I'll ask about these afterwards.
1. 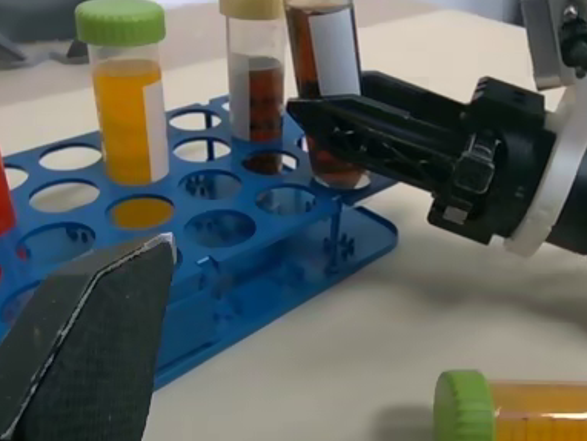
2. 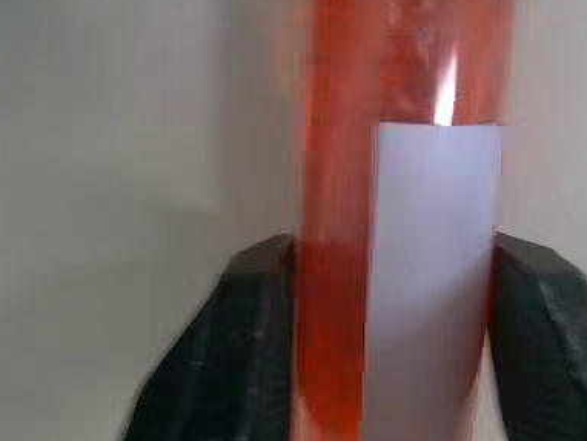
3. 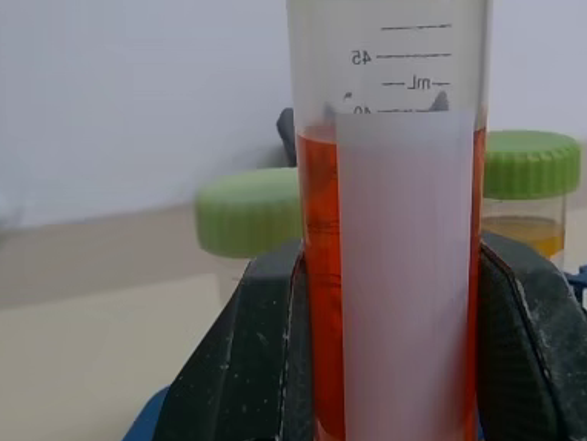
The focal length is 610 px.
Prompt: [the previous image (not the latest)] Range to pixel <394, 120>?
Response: About 8.1 centimeters from the camera.

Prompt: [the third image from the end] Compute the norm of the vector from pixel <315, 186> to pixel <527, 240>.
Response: Estimated: 9.4 centimeters.

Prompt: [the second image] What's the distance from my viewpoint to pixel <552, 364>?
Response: Somewhere near 6.9 centimeters.

